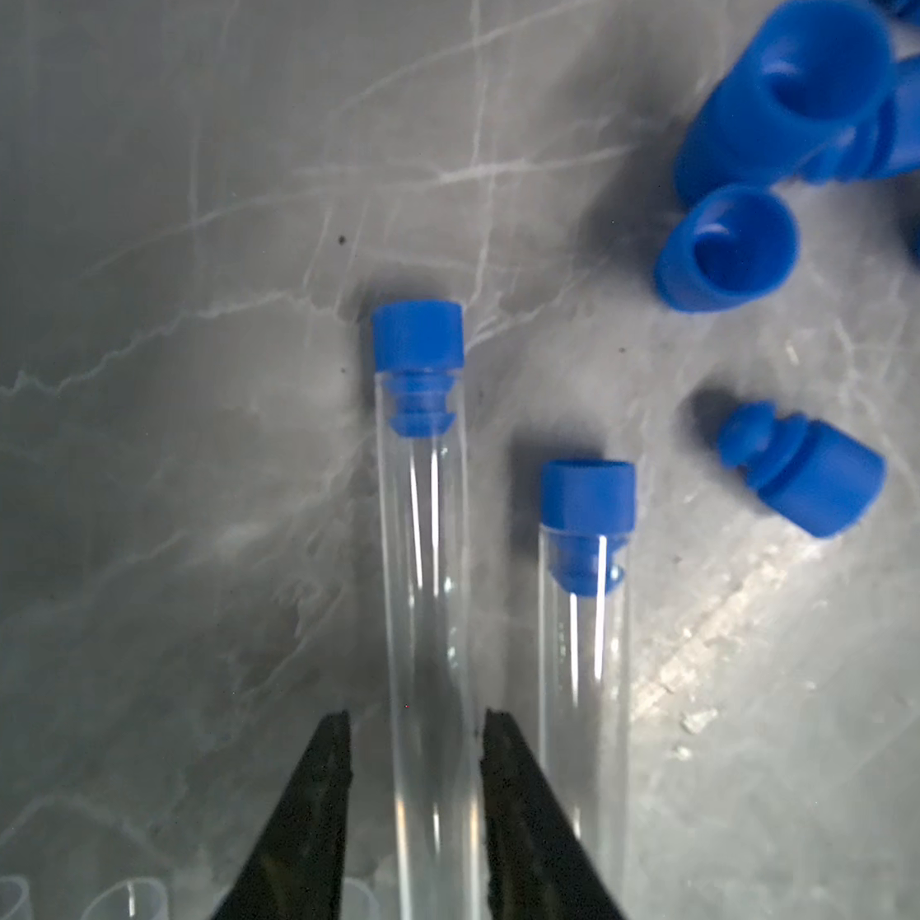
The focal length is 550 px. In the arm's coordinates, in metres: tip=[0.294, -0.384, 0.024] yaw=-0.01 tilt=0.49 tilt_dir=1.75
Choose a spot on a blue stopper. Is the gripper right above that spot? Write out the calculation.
Blue stopper: pixel (418, 337)
Where the gripper would land: (438, 714)
Gap right in the picture ≈ -0.002 m
Gap up in the picture ≈ 0.064 m
Picture right, in the arm's axes = (cos(yaw), sin(yaw)) = (cos(-0.01), sin(-0.01)) = (1.000, -0.010)
Picture up, in the arm's axes = (-sin(yaw), cos(yaw)) = (0.010, 1.000)
Move = gap right × picture right + gap up × picture up = -0.002 × (1.000, -0.010) + 0.064 × (0.010, 1.000) = (-0.001, 0.064) m
Target = tip + move = (0.294, -0.384) + (-0.001, 0.064) = (0.293, -0.320) m
Distance to move = √((-0.001)² + 0.064²) = 0.064 m
Lined up (within 0.02 m)? 0.064 ≥ 0.02, so no
